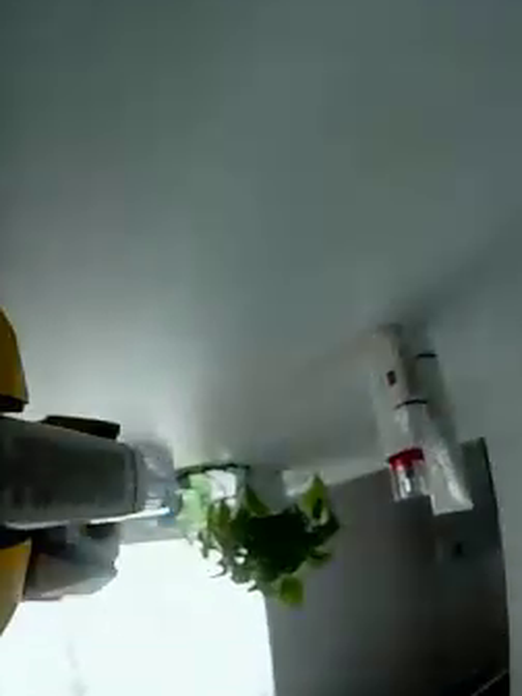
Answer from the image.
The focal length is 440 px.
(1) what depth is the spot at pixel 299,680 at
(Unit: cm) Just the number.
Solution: 214
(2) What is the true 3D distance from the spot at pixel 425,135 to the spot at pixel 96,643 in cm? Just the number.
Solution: 255
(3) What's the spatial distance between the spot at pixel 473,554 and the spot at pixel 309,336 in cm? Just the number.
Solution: 349
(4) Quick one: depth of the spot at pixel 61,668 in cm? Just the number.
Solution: 171
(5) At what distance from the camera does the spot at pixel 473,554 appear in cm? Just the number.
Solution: 302
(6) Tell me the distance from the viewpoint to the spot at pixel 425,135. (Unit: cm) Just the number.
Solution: 21
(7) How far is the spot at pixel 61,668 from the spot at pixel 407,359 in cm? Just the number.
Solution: 244
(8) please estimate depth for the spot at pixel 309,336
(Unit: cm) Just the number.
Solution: 43
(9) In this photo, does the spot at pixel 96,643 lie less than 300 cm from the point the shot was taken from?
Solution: yes
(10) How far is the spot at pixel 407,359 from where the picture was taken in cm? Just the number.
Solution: 41
